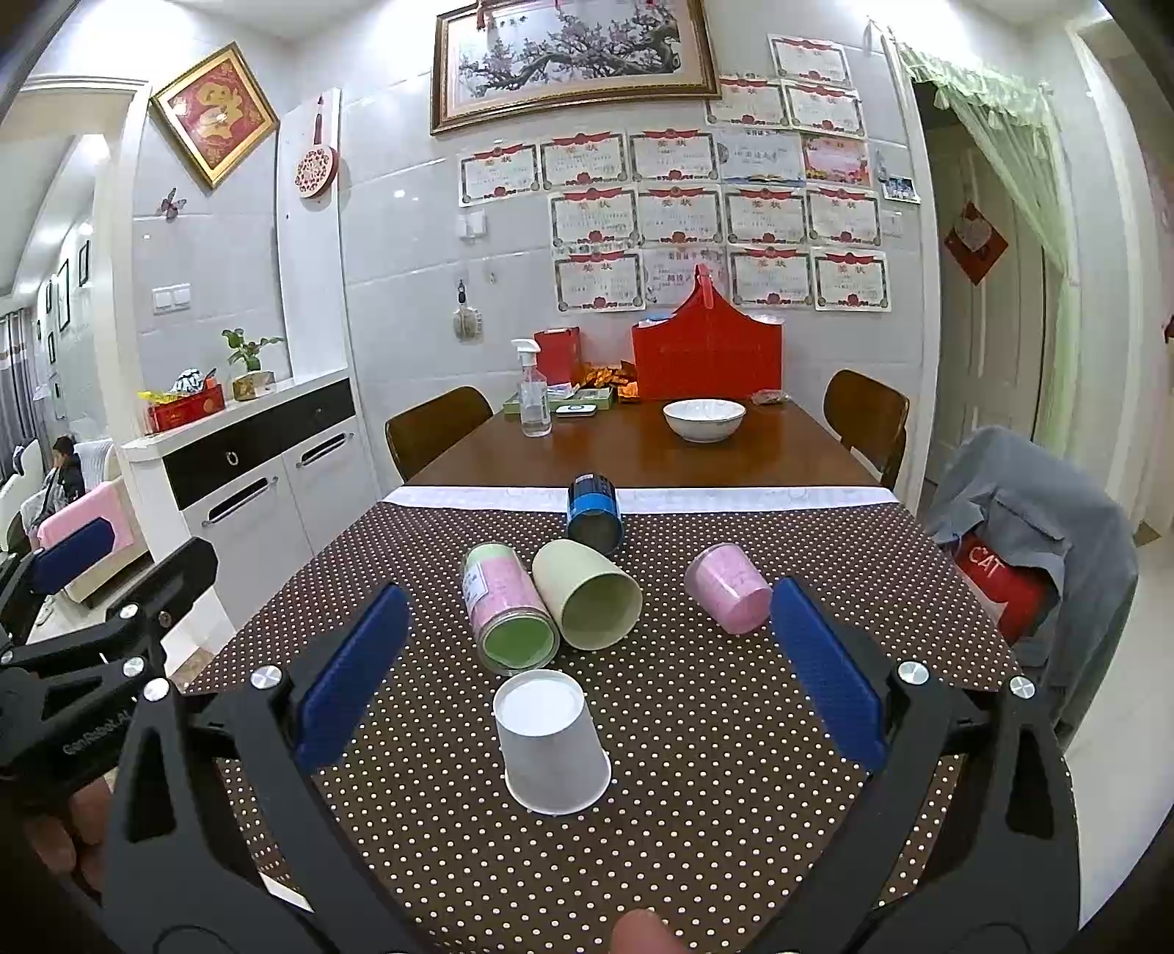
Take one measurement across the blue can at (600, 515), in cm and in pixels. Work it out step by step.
True size ≈ 6.2 cm
Opposite edges: (566, 515), (620, 515)
Size in pixels = 620 − 566 = 54 px
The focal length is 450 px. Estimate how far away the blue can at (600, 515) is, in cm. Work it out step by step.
Distance = focal length × true size ÷ size in pixels = 450 × 6.2 ÷ 54 = 51.7 cm
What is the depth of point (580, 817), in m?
0.23
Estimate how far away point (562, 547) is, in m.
0.43
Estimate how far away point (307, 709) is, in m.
0.06
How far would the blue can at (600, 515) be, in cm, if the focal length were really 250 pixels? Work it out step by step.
Distance = focal length × true size ÷ size in pixels = 250 × 6.2 ÷ 54 = 28.7 cm
